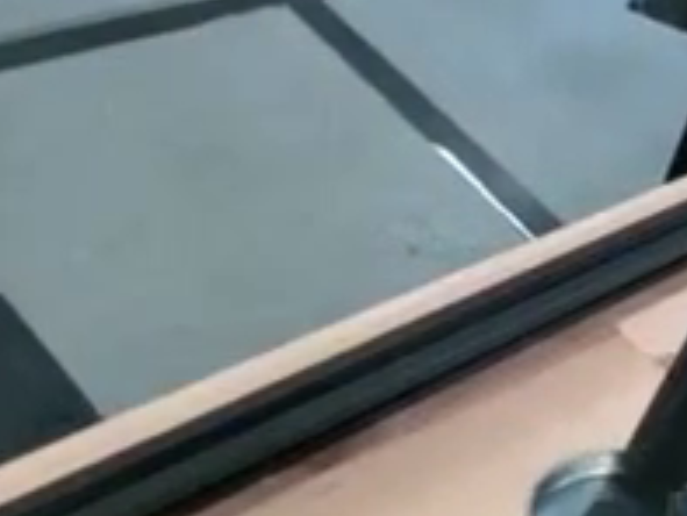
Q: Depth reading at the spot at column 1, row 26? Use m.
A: 2.064
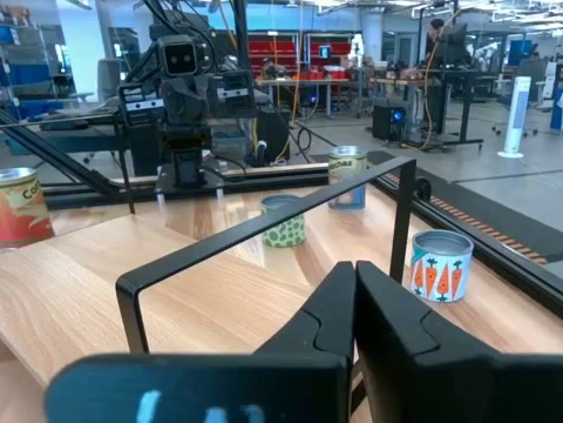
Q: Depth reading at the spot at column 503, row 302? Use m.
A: 0.372
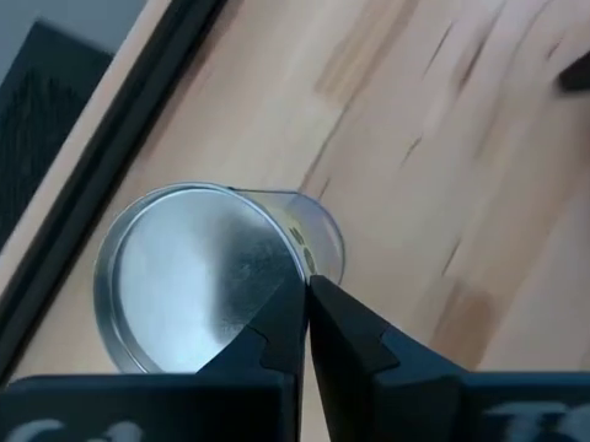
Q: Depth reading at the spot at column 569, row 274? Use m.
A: 0.221
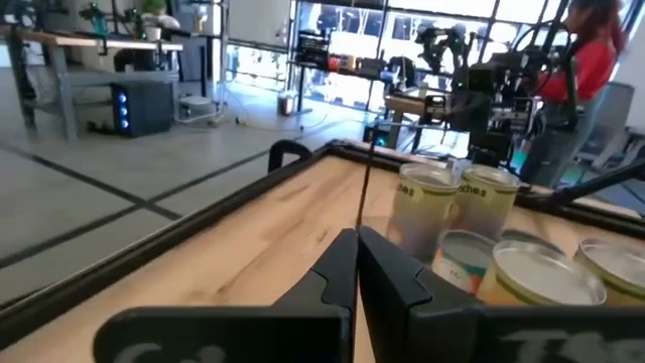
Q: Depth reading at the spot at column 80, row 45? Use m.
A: 2.771
